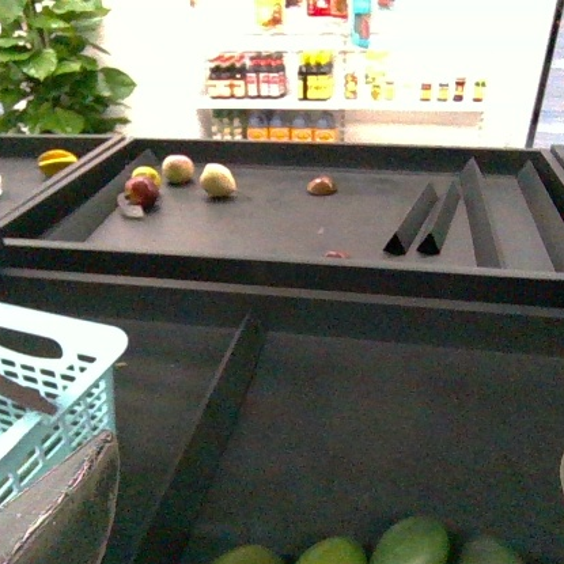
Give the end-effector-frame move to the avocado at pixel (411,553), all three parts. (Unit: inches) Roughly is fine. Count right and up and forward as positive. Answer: [4, -13, 9]
